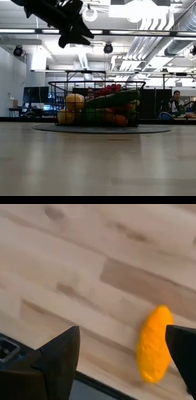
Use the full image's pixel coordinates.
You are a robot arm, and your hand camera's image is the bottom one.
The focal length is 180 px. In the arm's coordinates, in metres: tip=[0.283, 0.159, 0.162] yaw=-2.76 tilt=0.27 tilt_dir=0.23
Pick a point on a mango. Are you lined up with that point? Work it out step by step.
Mango: at (154, 344)
Going straight down, the gripper lands at: (145, 281)
Error right in the picture ≈ 0.020 m
Error up in the picture ≈ -0.073 m
Picture right, in the arm's axes = (cos(yaw), sin(yaw)) = (cos(-2.76), sin(-2.76)) = (-0.928, -0.372)
Picture up, in the arm's axes = (-sin(yaw), cos(yaw)) = (0.372, -0.928)
Move = error right × picture right + error up × picture up = 0.020 × (-0.928, -0.372) + (-0.073) × (0.372, -0.928) = (-0.046, 0.060) m
Goal = tip + move = (0.283, 0.159) + (-0.046, 0.060) = (0.237, 0.219) m
Distance to move = √((-0.046)² + 0.060²) = 0.076 m
Lined up (within 0.02 m)? 0.076 ≥ 0.02, so no
